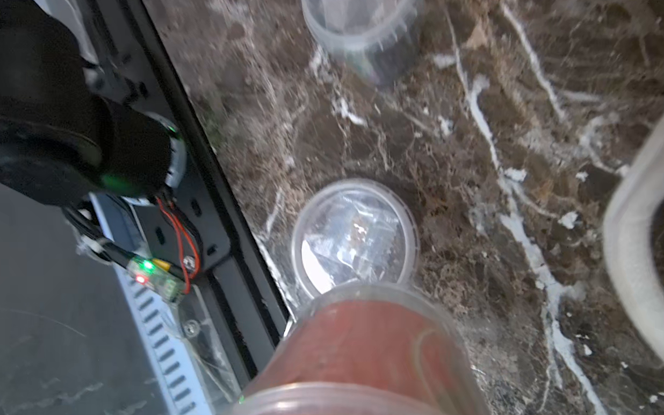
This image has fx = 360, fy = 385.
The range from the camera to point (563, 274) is 8 inches.
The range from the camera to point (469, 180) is 9 inches.
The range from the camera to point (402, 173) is 10 inches.
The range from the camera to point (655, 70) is 8 inches.
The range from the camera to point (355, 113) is 10 inches.
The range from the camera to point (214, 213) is 11 inches.
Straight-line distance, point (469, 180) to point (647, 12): 5 inches.
